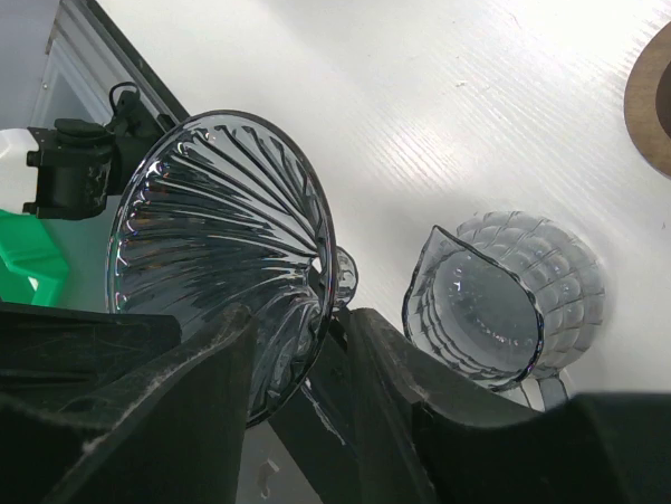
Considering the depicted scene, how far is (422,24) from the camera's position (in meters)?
0.348

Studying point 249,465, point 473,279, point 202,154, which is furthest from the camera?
point 249,465

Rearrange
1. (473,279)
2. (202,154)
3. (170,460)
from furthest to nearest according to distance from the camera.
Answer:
(473,279) > (202,154) > (170,460)

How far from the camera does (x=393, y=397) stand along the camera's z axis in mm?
79

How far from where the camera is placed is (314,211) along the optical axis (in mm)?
145

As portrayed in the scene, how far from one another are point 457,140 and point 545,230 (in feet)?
0.299

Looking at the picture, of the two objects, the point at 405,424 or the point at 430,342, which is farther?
the point at 430,342

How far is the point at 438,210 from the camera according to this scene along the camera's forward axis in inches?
14.24

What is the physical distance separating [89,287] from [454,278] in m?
0.574

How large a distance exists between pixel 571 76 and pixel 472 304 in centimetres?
15.3

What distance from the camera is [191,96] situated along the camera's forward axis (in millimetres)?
500

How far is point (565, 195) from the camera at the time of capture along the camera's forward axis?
31.1 cm

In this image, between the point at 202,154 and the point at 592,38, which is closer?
the point at 202,154

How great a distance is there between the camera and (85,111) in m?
0.619

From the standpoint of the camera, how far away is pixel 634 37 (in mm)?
280

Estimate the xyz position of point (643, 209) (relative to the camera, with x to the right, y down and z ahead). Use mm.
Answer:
(180, -25, 289)

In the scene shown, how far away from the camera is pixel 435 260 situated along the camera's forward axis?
0.905 feet

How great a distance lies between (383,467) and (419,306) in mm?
202

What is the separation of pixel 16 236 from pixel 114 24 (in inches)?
13.29

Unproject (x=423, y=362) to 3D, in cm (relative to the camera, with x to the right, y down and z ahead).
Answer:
(1.7, 2.2, 9.5)

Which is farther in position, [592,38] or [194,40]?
[194,40]

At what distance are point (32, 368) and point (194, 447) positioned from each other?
0.119 m

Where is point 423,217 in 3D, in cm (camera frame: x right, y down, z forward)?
(6.6, -2.6, 36.9)
